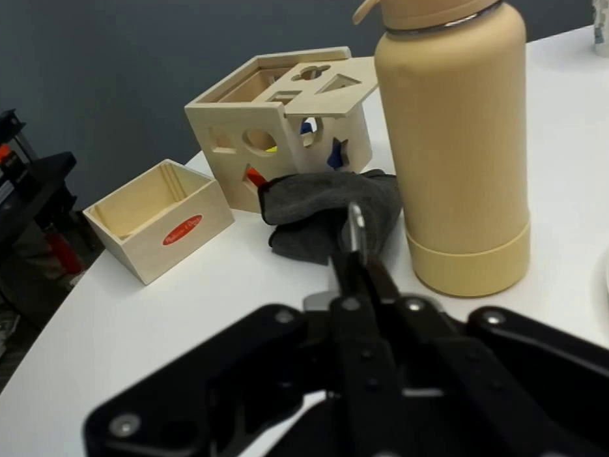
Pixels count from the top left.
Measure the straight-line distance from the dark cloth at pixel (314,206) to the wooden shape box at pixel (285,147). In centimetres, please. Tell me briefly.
Looks like 8.0 cm.
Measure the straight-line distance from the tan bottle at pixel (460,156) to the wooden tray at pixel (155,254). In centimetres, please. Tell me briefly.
Looks like 34.5 cm.
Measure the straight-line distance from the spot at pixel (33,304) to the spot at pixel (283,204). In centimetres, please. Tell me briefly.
Looks like 174.6 cm.
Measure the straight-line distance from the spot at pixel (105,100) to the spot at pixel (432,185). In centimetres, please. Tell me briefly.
Looks like 156.2 cm.
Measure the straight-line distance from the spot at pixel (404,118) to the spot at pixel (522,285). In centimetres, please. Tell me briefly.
Looks like 17.4 cm.
